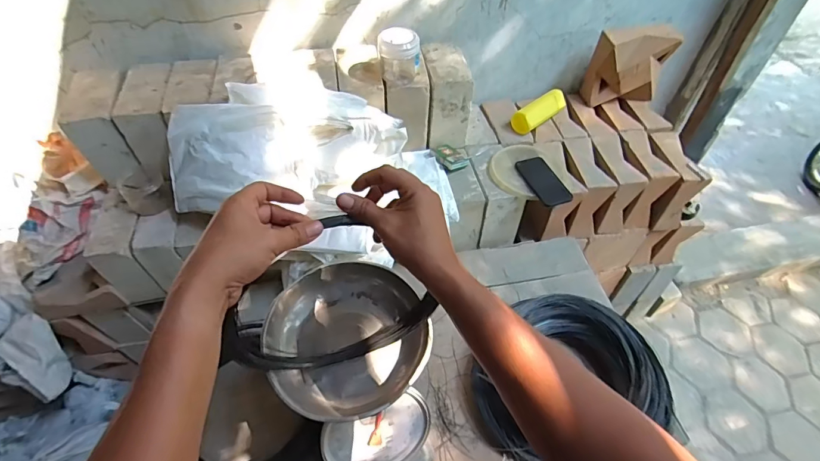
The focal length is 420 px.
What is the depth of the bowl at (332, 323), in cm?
63.5
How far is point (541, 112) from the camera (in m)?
1.16
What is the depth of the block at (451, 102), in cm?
111.1
